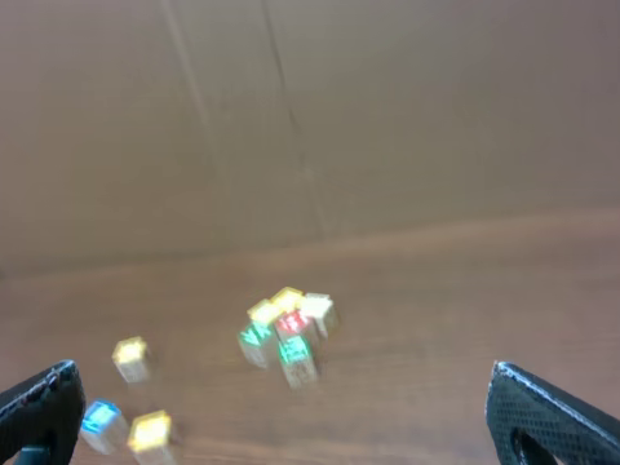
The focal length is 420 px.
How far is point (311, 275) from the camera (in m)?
0.605
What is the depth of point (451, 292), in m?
0.487
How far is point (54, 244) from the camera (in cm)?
86.2
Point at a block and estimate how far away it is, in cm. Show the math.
Location: (103, 428)
Endpoints: (88, 442), (119, 411)
Apparent size = √((119 − 88)² + (442 − 411)²) = 44 px
Actual size ≈ 4.1 cm
Distance from the camera = focal length × actual size ÷ apparent size = 420 × 4.1 ÷ 44 = 39.1 cm
